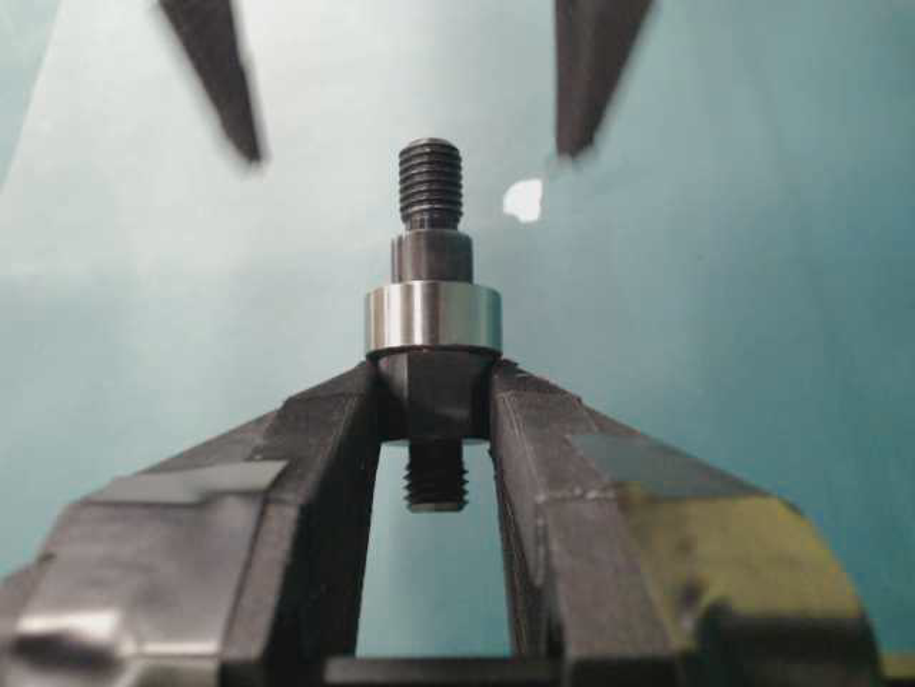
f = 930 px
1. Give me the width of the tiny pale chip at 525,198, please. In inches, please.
0.4 inches
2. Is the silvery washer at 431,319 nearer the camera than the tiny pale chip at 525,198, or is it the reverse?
the silvery washer
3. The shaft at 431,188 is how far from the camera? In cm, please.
16.2 centimeters
